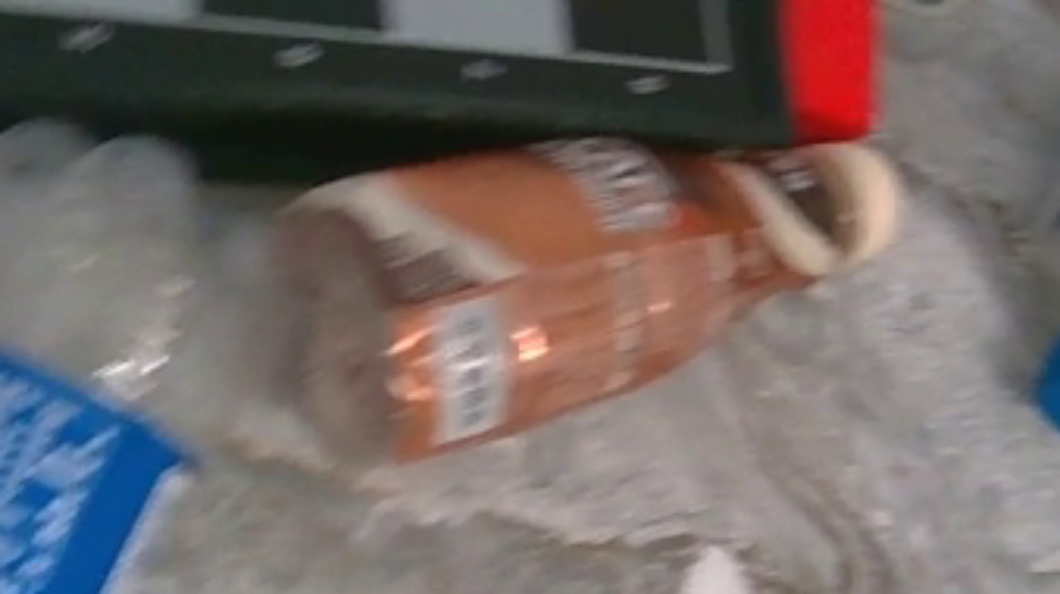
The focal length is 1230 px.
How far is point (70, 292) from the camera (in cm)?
20.4
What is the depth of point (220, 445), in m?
0.266
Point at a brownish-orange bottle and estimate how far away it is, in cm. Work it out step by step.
Location: (542, 314)
Endpoints: (564, 142), (618, 396)
Apparent size = sqrt((618 - 564)^2 + (396 - 142)^2) = 260 px
Real size ≈ 5.4 cm
Depth = focal length * real size / apparent size = 1230 * 5.4 / 260 = 25.5 cm
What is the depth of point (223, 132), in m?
0.248
